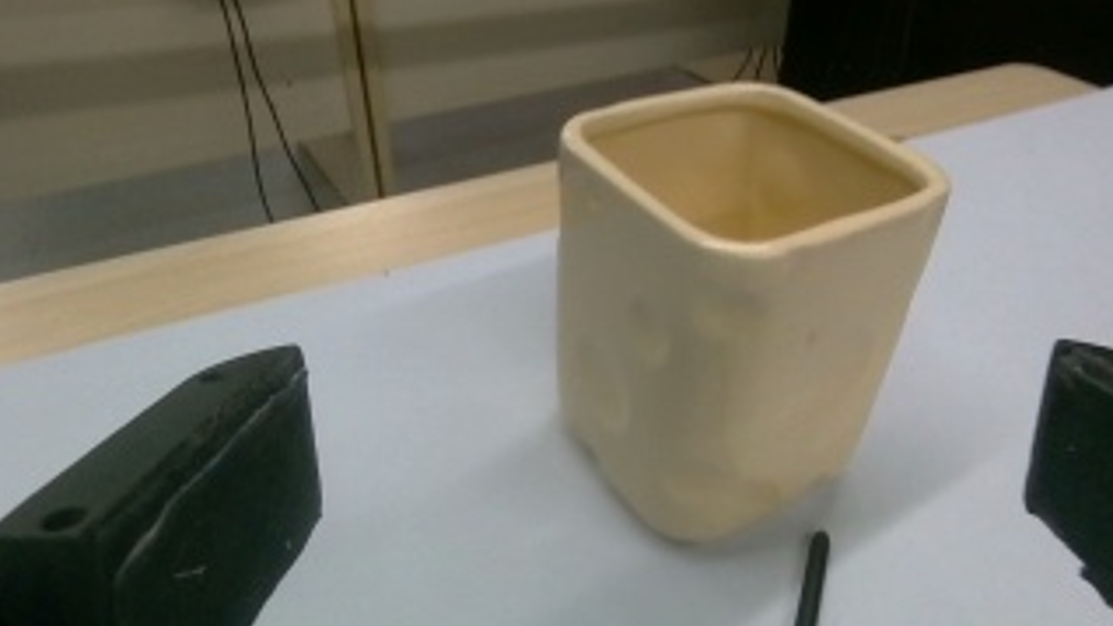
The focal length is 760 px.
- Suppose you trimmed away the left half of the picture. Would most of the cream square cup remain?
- Yes.
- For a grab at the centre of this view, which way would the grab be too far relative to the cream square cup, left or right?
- Left.
